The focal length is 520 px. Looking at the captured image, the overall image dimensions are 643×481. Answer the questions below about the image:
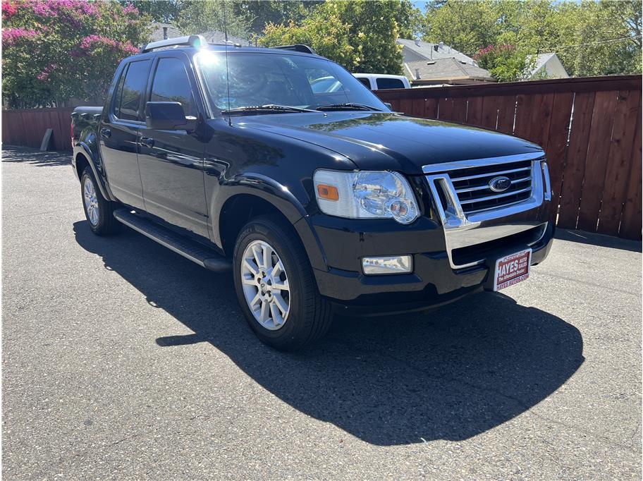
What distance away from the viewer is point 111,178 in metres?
5.48

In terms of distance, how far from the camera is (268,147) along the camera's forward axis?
322cm

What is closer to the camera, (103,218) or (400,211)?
(400,211)

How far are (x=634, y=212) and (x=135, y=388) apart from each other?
5719mm

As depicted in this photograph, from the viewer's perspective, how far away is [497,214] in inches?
122

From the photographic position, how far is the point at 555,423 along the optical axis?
2.65 m

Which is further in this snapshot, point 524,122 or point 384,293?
point 524,122

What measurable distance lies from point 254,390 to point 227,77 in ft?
7.36

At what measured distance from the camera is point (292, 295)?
3092 mm

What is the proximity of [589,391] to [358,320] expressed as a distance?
1556 mm

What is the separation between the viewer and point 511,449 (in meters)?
2.45

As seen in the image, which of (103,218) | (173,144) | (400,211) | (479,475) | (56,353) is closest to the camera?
(479,475)

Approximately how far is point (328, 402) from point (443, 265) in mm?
977

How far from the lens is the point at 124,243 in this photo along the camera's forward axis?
19.8 feet

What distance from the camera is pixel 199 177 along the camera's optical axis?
151 inches

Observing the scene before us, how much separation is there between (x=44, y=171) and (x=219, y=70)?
11.6 metres

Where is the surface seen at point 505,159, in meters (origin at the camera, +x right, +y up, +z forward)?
(1.13, 0.50, 3.20)

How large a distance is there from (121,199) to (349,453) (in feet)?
12.9

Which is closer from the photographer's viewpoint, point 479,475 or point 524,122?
point 479,475

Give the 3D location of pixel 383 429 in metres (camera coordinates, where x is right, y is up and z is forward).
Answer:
(0.31, -0.95, 2.62)

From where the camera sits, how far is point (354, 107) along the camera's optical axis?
436cm

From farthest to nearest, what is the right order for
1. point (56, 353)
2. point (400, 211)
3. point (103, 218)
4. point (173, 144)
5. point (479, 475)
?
1. point (103, 218)
2. point (173, 144)
3. point (56, 353)
4. point (400, 211)
5. point (479, 475)

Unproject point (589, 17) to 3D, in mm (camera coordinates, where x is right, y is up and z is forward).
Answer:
(23663, 19735, 46062)
